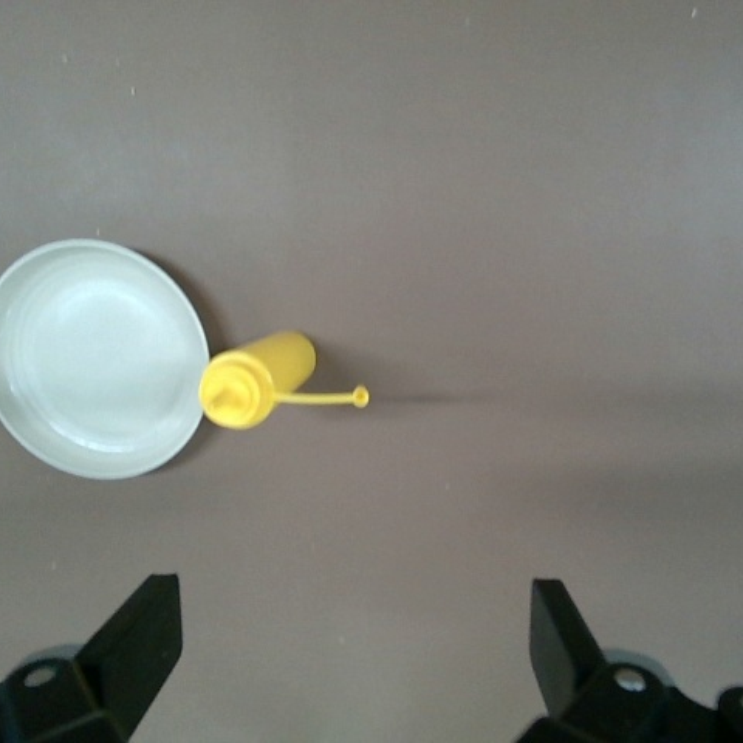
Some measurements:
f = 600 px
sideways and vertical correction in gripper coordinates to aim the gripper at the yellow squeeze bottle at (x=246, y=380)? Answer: 0.081m left / 0.032m up
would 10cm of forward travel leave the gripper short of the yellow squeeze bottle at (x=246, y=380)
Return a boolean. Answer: true
